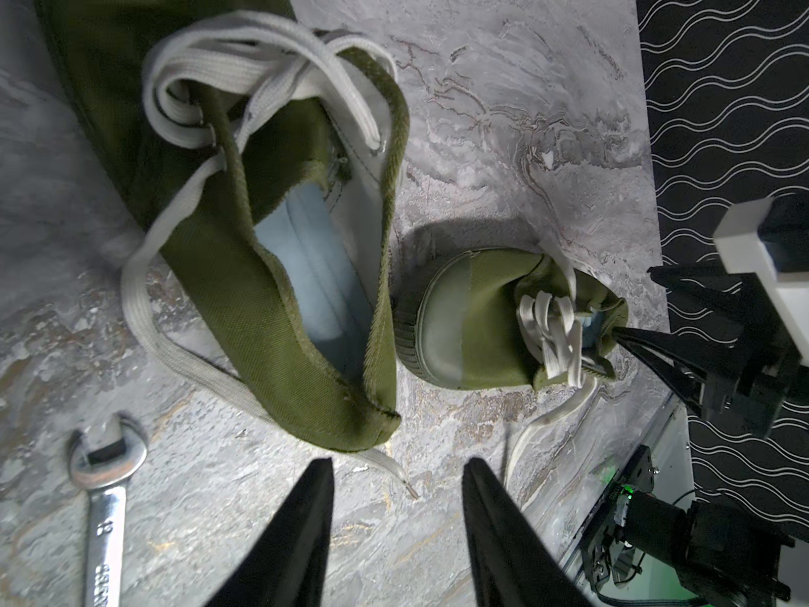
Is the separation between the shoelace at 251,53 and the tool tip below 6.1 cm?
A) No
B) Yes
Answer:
A)
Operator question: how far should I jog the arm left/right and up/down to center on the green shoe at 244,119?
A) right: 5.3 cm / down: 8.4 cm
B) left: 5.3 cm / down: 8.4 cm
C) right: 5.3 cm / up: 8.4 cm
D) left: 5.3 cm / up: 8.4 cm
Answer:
D)
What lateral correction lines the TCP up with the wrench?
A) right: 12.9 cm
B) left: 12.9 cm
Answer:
B)
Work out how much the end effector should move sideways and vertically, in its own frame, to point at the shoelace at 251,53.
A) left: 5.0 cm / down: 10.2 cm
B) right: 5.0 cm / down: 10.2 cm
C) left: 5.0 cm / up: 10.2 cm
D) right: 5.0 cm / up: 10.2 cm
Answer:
C)
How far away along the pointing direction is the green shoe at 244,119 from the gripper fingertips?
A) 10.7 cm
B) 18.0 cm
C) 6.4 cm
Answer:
C)
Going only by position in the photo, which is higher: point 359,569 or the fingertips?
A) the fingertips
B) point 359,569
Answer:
A)
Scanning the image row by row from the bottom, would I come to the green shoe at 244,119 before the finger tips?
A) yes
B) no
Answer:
B)
